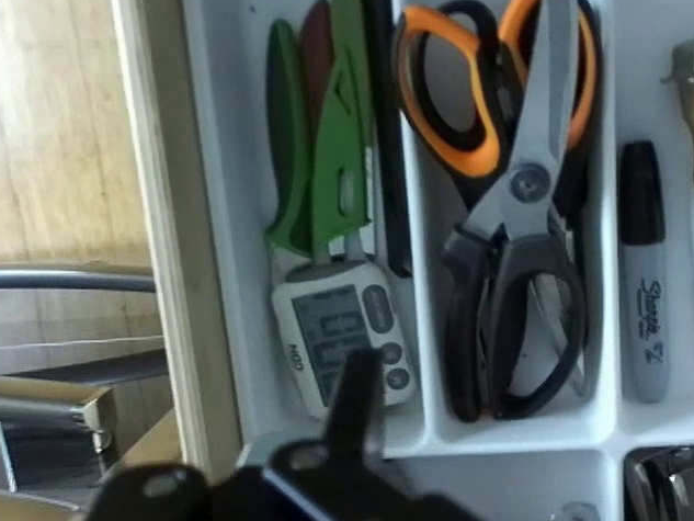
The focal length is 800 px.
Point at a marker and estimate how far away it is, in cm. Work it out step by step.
Pixel: (638, 184)
Opposite edges: (638, 141), (647, 401)
Apparent span = √((647 − 638)² + (401 − 141)²) = 260 px
True span ≈ 13.6 cm
Distance = focal length × true span ÷ apparent span = 800 × 13.6 ÷ 260 = 41.8 cm
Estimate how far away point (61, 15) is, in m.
1.163
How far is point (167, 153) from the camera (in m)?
0.346
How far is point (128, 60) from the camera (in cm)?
33.3
